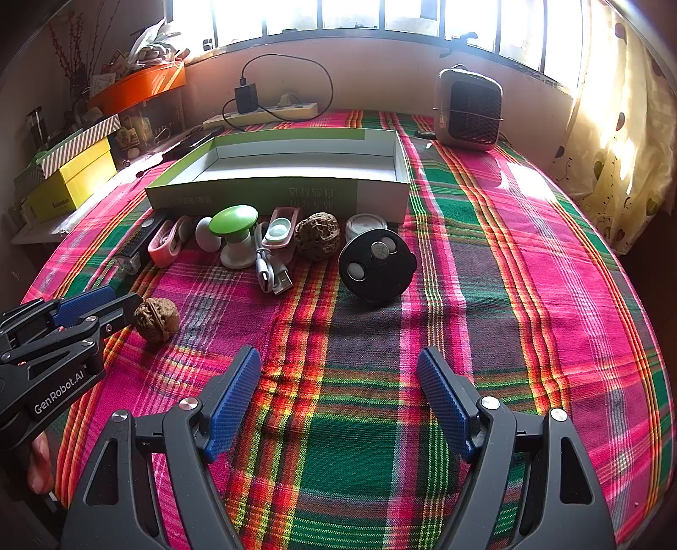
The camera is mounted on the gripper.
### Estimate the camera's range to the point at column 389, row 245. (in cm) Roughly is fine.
approx. 15 cm

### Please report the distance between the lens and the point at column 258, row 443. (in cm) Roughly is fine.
approx. 9 cm

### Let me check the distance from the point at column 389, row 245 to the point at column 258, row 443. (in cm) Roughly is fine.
approx. 12 cm

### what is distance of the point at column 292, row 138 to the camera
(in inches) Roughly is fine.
approx. 11 in

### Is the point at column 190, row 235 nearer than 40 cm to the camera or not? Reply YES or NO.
YES

